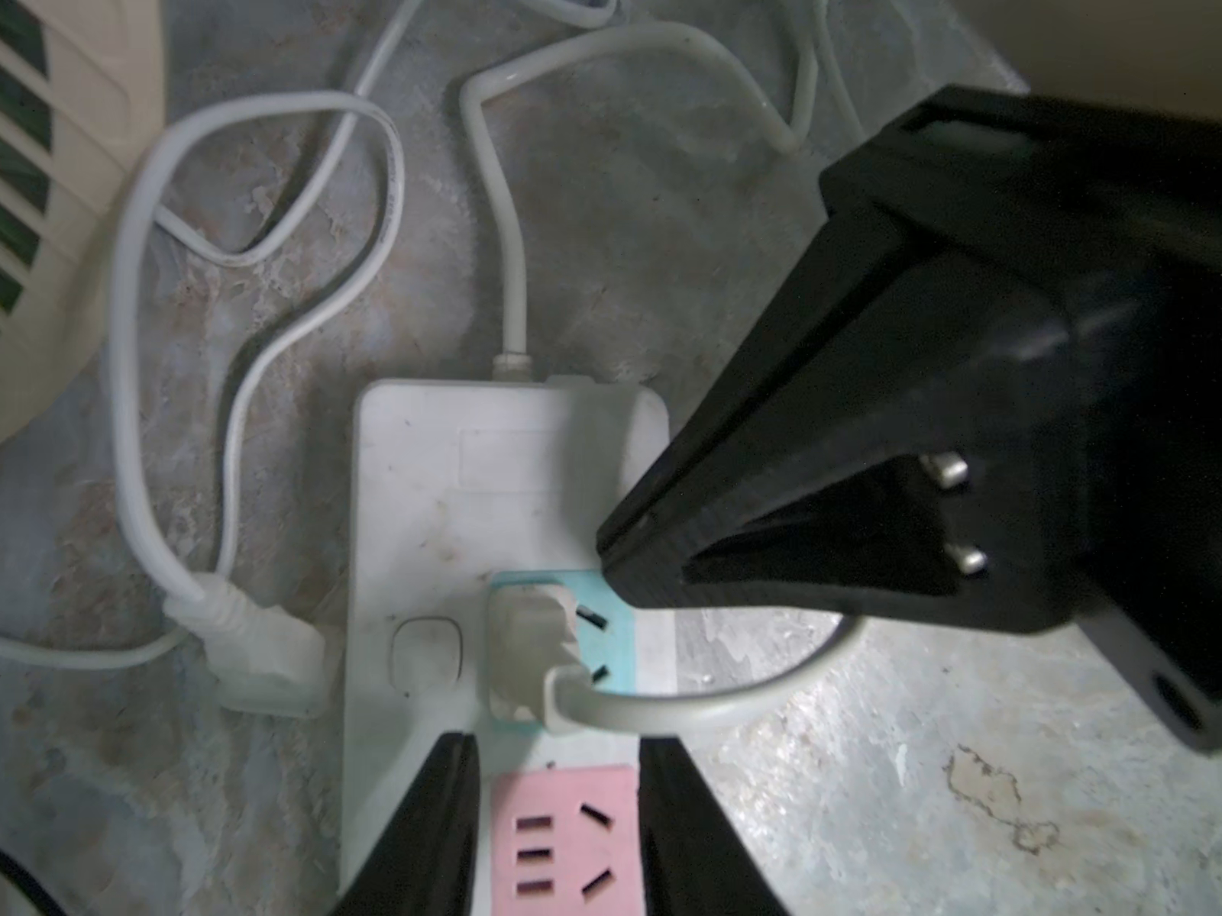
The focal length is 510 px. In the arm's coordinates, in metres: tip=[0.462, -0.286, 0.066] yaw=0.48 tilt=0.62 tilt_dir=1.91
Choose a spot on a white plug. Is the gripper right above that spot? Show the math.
White plug: at (533, 636)
Going straight down, the gripper lands at: (550, 716)
Gap right in the picture ≈ -0.005 m
Gap up in the picture ≈ 0.018 m
Picture right, in the arm's axes = (cos(yaw), sin(yaw)) = (cos(0.48), sin(0.48)) = (0.887, 0.462)
Picture up, in the arm's axes = (-sin(yaw), cos(yaw)) = (-0.462, 0.887)
Move = gap right × picture right + gap up × picture up = -0.005 × (0.887, 0.462) + 0.018 × (-0.462, 0.887) = (-0.013, 0.014) m
Target = tip + move = (0.462, -0.286) + (-0.013, 0.014) = (0.449, -0.272) m
Distance to move = √((-0.013)² + 0.014²) = 0.019 m
Lined up (within 0.02 m)? 0.019 < 0.02, so yes
